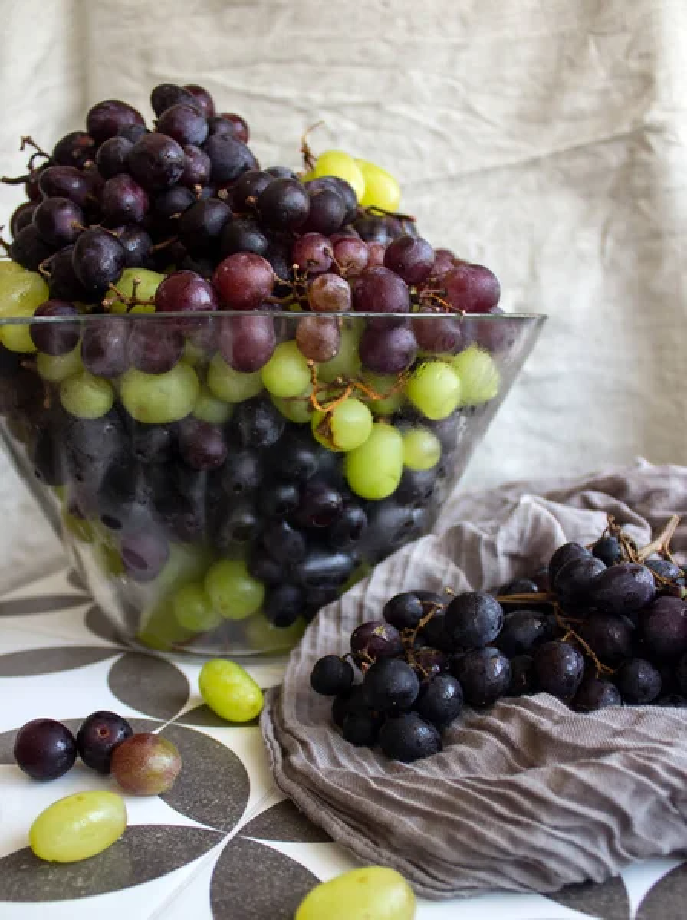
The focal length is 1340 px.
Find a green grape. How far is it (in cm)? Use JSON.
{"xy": [78, 827], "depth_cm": 33.3}
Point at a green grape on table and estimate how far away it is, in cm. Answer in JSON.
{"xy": [361, 897], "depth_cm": 30.3}
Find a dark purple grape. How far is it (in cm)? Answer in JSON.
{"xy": [623, 589], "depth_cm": 38.1}
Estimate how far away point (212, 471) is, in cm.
42.4
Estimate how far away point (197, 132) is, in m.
0.446
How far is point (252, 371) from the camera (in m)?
0.404
